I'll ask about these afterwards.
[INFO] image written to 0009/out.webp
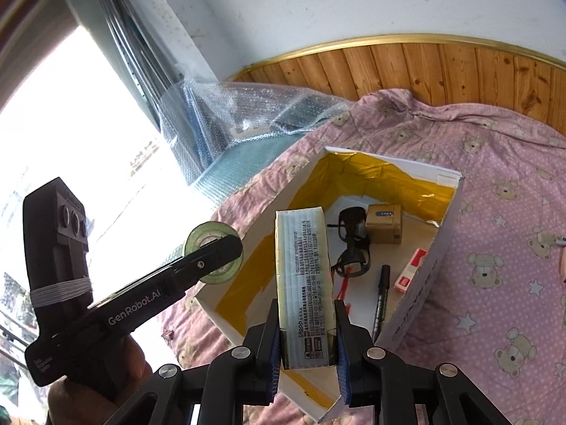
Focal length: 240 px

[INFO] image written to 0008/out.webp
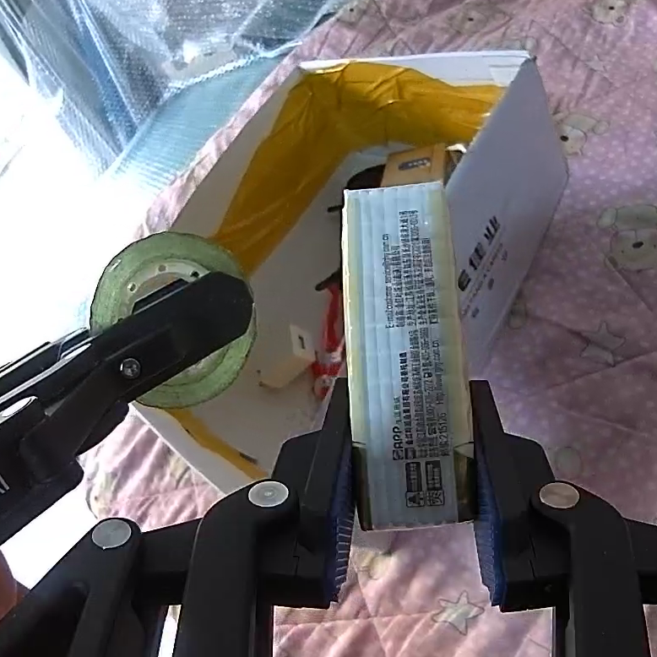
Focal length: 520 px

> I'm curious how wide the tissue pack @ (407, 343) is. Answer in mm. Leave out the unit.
23
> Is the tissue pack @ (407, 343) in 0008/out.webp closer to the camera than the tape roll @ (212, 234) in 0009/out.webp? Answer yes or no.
Yes
